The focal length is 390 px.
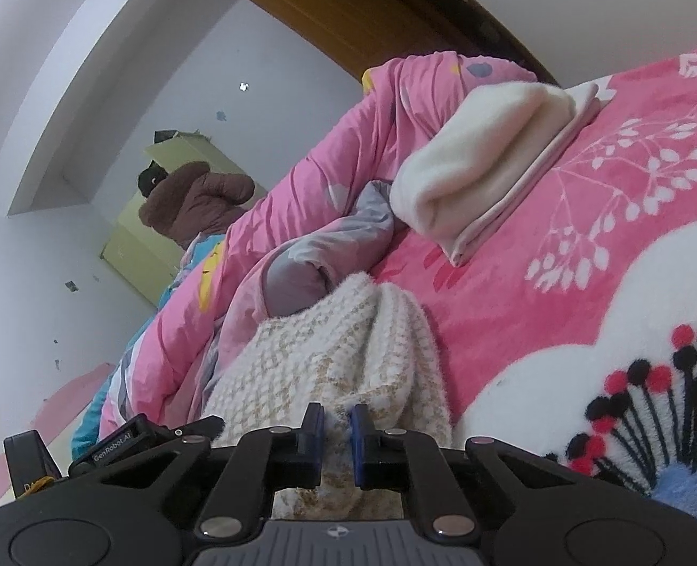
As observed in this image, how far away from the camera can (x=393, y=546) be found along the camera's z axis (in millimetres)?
50

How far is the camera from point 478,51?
237.0 cm

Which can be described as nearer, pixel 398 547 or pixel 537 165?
pixel 398 547

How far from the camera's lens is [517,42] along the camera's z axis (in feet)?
5.433

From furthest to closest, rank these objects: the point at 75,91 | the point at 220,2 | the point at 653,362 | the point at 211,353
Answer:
the point at 220,2 > the point at 75,91 > the point at 211,353 > the point at 653,362

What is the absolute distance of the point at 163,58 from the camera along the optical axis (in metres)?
2.466

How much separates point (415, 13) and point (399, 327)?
9.398 feet

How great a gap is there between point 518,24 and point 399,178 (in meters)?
1.681

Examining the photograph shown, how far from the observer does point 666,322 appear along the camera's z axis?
0.119m

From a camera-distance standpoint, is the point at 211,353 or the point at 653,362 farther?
the point at 211,353

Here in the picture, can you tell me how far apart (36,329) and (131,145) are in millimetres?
1707

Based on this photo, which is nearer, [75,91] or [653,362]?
[653,362]

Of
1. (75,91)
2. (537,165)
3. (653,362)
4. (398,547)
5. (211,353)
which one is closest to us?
(398,547)

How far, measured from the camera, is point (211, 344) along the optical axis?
2.467ft

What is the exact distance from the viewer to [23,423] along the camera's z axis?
123.7cm

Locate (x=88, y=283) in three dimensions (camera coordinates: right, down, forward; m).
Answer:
(-1.735, -0.030, 2.242)

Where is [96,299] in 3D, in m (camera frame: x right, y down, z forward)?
(-1.638, 0.077, 2.205)

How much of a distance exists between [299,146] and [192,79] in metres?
1.018

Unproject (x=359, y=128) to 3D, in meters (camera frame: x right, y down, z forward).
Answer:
(0.024, -0.304, 0.734)

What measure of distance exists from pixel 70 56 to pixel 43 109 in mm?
382

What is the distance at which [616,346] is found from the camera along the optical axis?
13.5 centimetres

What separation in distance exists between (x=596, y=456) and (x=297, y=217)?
0.683 m

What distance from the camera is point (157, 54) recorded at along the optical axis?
244.3 centimetres
